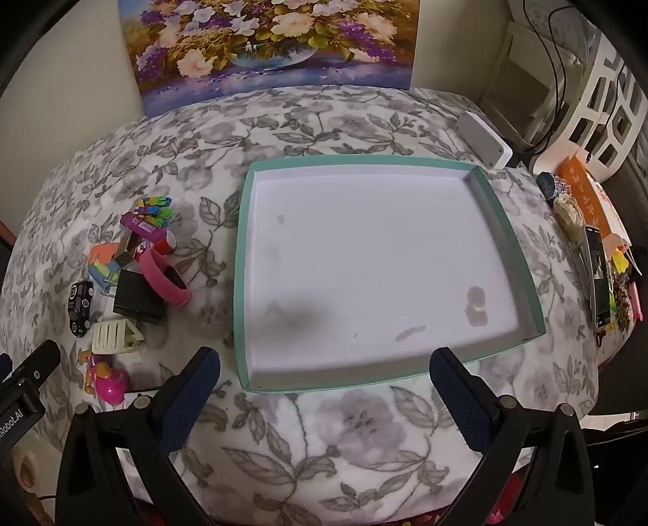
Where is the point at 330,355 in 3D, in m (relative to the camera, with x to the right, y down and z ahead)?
(0.006, 0.063, 0.195)

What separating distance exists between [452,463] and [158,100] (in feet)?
2.44

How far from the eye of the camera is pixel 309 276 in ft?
0.73

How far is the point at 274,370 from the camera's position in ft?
0.62

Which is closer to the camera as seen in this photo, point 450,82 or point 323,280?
point 323,280

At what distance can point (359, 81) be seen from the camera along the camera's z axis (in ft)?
1.24

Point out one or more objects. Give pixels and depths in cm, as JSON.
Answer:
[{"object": "teal tray", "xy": [242, 283], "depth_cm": 19.7}, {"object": "floral-covered counter", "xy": [364, 436], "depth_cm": 16.9}]

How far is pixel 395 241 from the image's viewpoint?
0.779ft

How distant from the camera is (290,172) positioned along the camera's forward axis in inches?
10.29

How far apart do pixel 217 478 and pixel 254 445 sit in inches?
2.12

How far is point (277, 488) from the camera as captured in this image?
14.8 centimetres

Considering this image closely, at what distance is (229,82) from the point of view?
1.164 ft

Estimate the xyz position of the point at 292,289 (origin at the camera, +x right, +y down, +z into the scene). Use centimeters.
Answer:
(-2.6, 1.0, 21.7)

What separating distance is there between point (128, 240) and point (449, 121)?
52.4 centimetres

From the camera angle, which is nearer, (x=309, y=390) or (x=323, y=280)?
(x=309, y=390)

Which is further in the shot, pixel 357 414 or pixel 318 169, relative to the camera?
pixel 318 169

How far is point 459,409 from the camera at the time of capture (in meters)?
0.07

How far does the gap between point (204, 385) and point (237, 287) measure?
0.11 metres
